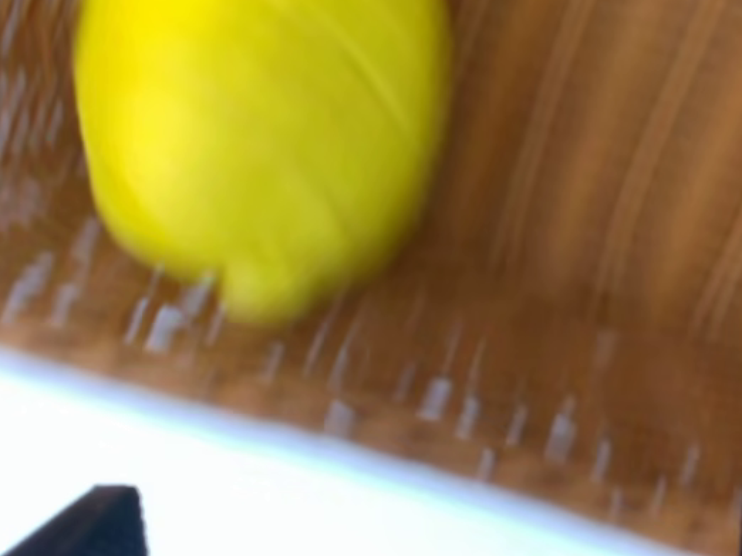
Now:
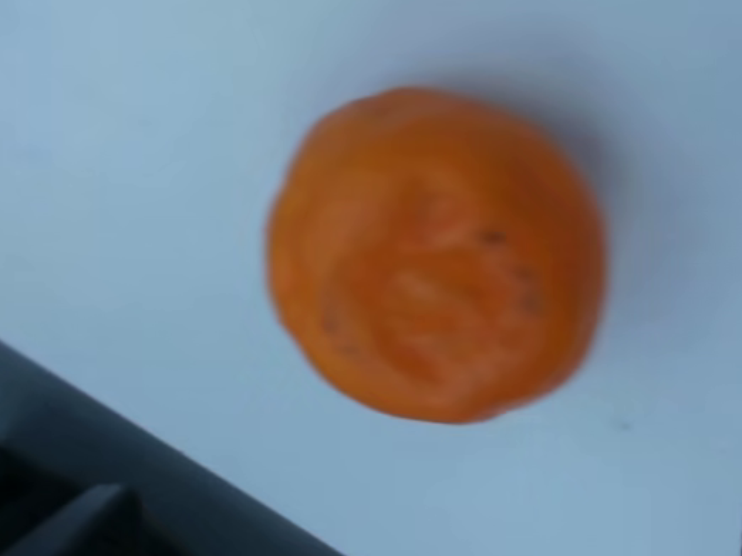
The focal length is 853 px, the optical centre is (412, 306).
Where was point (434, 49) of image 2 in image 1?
out of view
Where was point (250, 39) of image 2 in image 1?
out of view
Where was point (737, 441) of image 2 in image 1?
out of view
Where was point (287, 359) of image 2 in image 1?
out of view
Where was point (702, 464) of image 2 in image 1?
out of view
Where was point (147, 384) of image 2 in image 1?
out of view
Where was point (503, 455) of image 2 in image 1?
out of view
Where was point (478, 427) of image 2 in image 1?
out of view
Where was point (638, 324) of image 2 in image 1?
out of view
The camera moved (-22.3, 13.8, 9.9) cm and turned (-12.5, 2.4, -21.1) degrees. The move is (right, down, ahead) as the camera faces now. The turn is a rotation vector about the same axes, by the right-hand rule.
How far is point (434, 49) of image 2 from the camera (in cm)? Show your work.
Same point in image 1: out of view, so can't triangulate
Estimated depth ≈ 19.9 cm
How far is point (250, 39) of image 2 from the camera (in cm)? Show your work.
Same point in image 1: out of view, so can't triangulate
Estimated depth ≈ 20.4 cm
